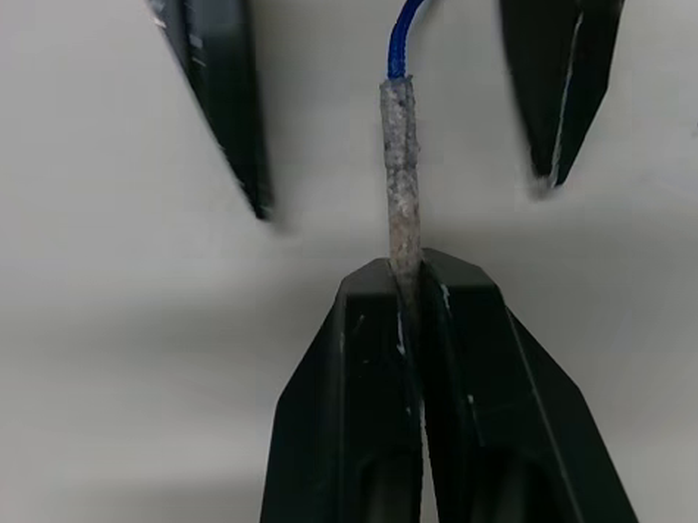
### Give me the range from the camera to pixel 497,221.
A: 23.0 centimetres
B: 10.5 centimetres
B: 10.5 centimetres

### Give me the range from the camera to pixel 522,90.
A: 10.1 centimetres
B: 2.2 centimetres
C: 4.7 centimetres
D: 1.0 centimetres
A: 10.1 centimetres

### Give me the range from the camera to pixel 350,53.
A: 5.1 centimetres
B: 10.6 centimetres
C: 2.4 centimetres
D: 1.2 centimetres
B: 10.6 centimetres

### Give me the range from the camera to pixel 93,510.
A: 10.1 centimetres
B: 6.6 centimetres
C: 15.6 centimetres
A: 10.1 centimetres

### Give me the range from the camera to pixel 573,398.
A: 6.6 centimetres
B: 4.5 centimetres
A: 6.6 centimetres

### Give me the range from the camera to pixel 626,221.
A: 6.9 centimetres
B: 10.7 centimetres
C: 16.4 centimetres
B: 10.7 centimetres

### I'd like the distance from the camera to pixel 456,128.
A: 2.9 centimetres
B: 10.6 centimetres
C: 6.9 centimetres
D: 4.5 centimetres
B: 10.6 centimetres

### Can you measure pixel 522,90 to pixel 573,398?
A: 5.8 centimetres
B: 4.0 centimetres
A: 5.8 centimetres

